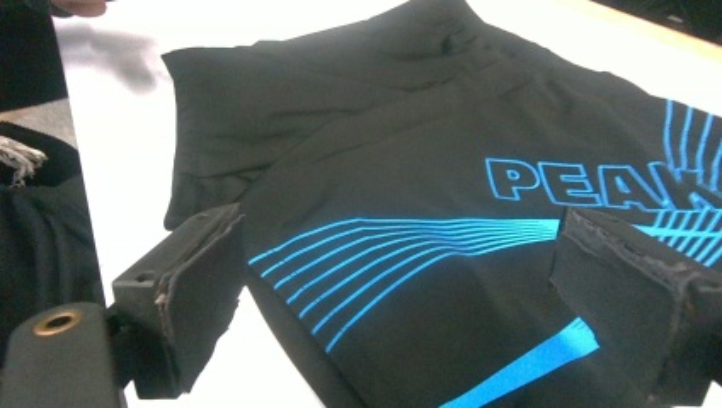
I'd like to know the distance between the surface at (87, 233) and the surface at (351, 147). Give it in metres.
~0.17 metres.

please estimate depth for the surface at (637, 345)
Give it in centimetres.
~7 centimetres.

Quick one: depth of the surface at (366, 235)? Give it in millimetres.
~196 millimetres.

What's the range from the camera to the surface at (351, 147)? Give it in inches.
~10 inches.

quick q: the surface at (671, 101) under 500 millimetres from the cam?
Yes.

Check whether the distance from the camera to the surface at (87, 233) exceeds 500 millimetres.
No.

